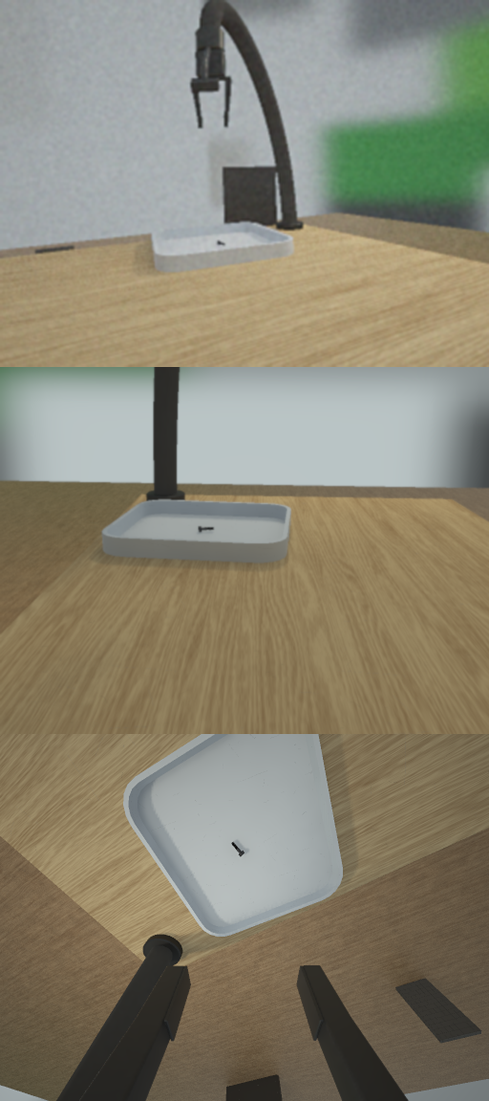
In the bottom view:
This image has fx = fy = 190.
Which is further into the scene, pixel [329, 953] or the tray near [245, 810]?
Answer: Pixel [329, 953]
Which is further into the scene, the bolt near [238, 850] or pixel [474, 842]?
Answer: Pixel [474, 842]
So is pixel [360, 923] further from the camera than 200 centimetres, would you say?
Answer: Nope
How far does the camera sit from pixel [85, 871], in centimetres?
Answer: 36.6 centimetres
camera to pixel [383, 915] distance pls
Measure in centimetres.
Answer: 125.5 centimetres
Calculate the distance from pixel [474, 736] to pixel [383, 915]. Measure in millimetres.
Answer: 1179 millimetres
